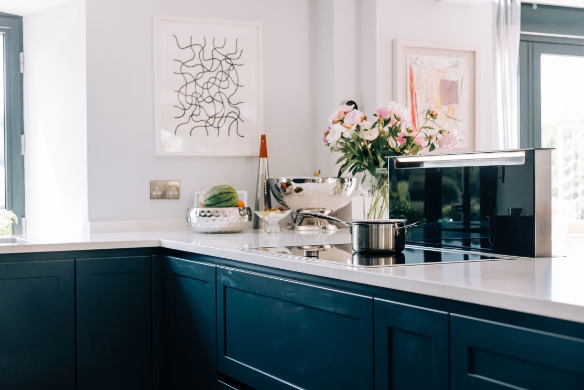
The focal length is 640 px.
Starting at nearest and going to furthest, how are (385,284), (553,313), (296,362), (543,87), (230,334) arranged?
(553,313) → (385,284) → (296,362) → (230,334) → (543,87)

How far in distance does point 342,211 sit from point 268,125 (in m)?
0.67

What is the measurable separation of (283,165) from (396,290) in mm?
2103

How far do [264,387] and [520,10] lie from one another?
321cm

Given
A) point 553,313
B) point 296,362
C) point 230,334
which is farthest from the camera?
point 230,334

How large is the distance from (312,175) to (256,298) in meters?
1.63

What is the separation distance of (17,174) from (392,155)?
6.93ft

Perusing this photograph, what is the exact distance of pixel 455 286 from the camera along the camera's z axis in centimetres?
126

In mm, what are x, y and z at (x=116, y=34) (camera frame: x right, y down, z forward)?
(-861, -787, 3114)

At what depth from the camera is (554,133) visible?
440cm

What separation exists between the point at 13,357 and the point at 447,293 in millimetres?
1763

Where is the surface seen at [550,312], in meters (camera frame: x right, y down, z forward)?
(0.44, 0.20, 1.09)

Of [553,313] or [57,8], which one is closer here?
[553,313]

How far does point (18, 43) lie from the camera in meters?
3.44

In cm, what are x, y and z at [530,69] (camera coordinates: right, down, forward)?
(160, -84, 429)

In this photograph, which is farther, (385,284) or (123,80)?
(123,80)

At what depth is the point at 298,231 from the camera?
2.95 meters

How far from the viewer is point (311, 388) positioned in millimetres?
1694

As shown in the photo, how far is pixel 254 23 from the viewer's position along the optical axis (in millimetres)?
3374

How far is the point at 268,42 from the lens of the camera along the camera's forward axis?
3425 millimetres

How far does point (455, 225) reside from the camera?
1997mm

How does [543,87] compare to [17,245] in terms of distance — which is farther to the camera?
[543,87]

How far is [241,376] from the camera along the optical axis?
204 centimetres
